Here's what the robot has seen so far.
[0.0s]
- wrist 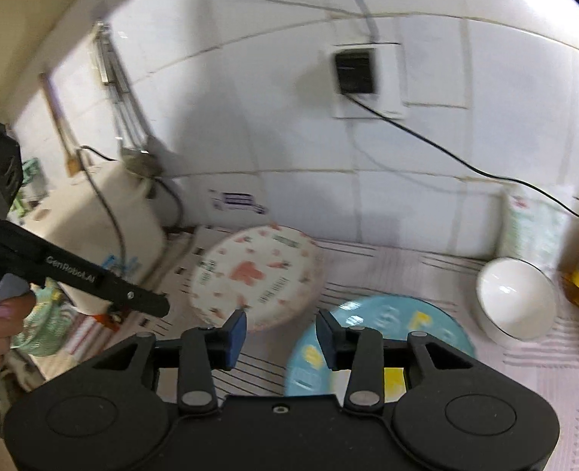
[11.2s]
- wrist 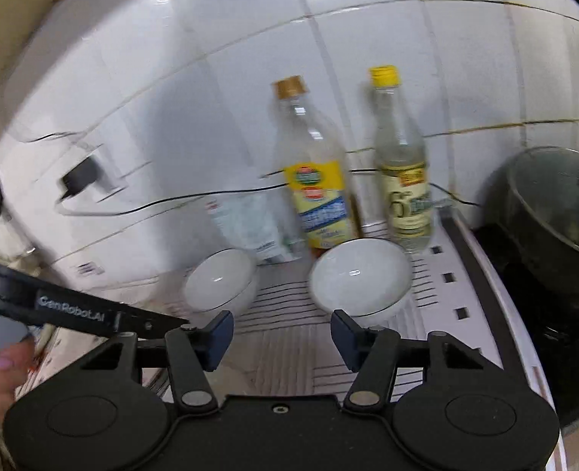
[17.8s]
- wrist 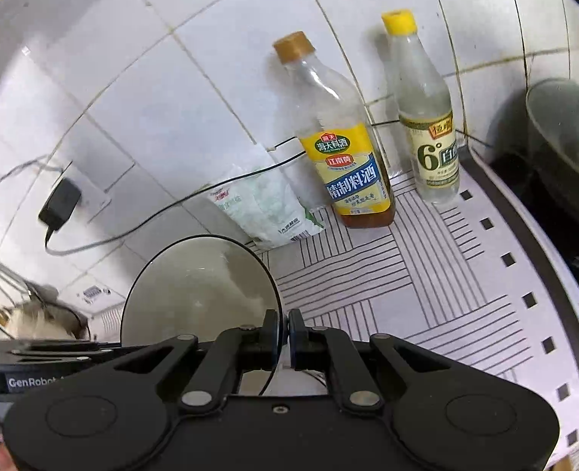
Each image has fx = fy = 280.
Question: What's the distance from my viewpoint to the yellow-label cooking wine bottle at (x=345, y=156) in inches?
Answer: About 11.7 in

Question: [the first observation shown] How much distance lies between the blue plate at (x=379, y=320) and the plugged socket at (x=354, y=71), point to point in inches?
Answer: About 10.4 in

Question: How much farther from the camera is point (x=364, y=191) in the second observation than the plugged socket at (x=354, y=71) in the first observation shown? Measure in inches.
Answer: 8.3 in

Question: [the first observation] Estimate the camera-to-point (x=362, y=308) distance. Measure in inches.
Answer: About 12.4 in

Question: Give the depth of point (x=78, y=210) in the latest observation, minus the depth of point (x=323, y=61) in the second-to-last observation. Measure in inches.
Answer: 2.0 in

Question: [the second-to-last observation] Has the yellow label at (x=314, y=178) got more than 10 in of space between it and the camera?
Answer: Yep

